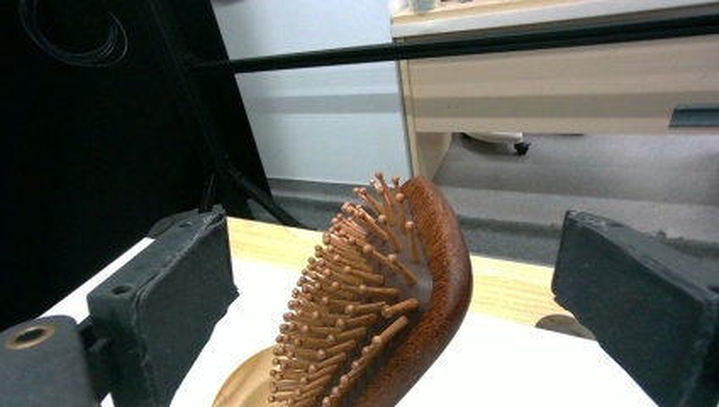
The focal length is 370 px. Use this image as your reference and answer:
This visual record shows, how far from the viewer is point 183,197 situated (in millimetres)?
1553

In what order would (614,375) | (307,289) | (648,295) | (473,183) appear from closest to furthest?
(648,295) → (307,289) → (614,375) → (473,183)

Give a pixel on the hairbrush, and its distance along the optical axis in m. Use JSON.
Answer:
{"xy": [385, 297], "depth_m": 0.115}

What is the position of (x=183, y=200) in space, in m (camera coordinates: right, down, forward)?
(-0.739, -0.008, 1.557)

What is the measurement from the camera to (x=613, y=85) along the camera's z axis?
3.534 feet

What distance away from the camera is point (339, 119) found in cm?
148.4

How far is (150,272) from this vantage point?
0.07 metres

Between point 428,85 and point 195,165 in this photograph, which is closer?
point 428,85

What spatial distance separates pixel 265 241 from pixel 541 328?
14.04 inches

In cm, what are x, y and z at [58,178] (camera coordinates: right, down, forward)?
(-95.3, -7.6, 116.0)

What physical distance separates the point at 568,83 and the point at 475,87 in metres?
0.28

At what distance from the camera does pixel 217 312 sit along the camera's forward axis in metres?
0.09

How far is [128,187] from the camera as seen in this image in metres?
1.35

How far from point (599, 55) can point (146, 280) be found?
129.4cm

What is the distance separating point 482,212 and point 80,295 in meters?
1.33

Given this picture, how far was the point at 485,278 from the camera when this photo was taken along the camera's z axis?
0.39m

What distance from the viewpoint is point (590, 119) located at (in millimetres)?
1158

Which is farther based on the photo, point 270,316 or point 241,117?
point 241,117
